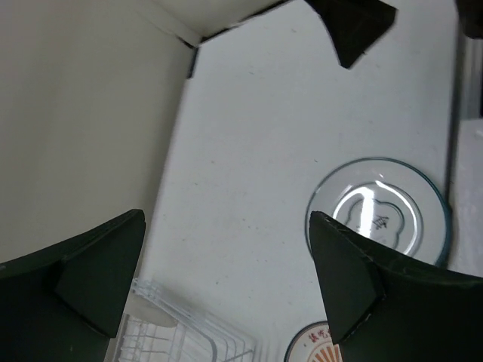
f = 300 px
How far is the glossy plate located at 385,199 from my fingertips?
I'd put it at 36.0 centimeters.

